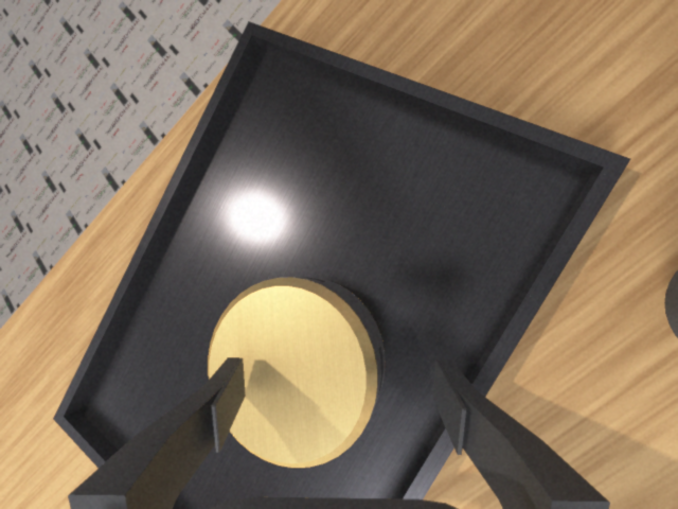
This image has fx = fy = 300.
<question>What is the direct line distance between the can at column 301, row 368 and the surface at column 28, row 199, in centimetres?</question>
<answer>Around 220 centimetres, point to point.</answer>
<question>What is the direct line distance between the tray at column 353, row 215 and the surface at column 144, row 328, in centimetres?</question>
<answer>Around 16 centimetres, point to point.</answer>
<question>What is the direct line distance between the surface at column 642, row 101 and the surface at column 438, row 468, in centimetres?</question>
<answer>Around 19 centimetres, point to point.</answer>
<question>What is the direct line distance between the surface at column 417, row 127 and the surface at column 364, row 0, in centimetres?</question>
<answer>Around 9 centimetres, point to point.</answer>
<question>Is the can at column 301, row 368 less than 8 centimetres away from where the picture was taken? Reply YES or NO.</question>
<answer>NO</answer>
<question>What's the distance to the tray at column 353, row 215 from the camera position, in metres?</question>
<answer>The camera is 0.17 metres from the tray at column 353, row 215.</answer>
